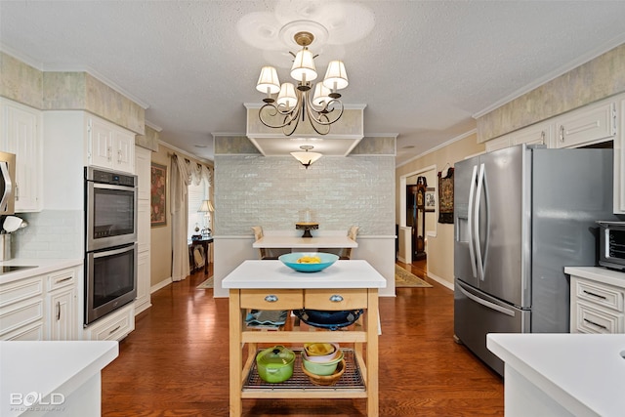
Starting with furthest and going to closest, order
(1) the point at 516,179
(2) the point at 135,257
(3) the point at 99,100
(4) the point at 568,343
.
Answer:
(2) the point at 135,257, (3) the point at 99,100, (1) the point at 516,179, (4) the point at 568,343

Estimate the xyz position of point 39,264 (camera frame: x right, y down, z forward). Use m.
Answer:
(-2.02, 0.41, 2.37)

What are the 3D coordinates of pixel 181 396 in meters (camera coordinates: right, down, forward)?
(-0.91, 1.30, 2.21)

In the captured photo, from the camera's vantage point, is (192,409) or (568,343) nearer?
(568,343)

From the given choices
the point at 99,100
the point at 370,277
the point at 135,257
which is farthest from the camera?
the point at 135,257

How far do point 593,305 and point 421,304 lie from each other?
245 cm

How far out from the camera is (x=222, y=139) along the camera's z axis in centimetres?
489

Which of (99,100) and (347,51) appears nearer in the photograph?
(347,51)

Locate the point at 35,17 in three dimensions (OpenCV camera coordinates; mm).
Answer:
(-1666, -1151, 1928)

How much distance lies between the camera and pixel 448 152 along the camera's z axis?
5.50 meters

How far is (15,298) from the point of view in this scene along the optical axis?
204 centimetres

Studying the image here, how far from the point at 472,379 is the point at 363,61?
2.58m

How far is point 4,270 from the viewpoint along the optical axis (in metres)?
2.18

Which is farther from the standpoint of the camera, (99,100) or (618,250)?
(99,100)

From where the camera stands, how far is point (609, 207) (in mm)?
2297

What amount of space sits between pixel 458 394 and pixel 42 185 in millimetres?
3579

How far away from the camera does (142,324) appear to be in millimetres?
3643

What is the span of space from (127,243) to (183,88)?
5.27 feet

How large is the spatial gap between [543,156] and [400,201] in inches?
232

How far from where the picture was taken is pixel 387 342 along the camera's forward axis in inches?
123

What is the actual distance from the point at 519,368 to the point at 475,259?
6.86ft

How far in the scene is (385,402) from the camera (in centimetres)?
214

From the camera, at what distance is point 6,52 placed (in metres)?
2.28
